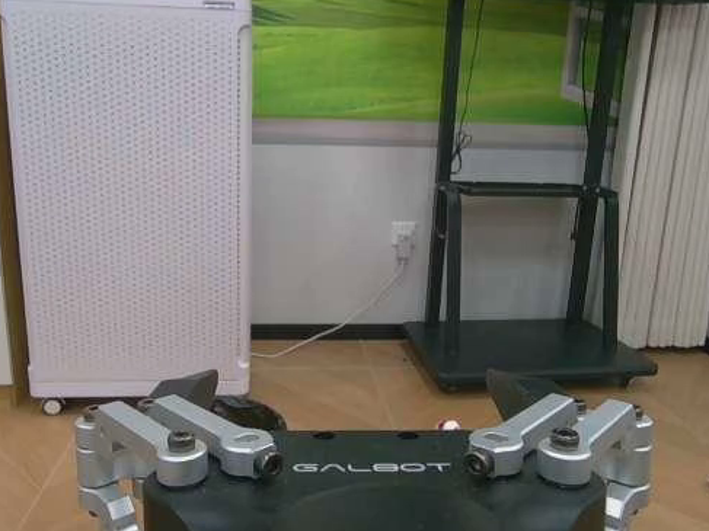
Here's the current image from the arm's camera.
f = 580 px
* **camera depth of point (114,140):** 1314 millimetres
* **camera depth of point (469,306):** 2122 millimetres
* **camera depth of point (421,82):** 1891 millimetres
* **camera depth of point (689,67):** 1862 millimetres
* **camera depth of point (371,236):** 2006 millimetres
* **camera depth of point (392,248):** 2025 millimetres
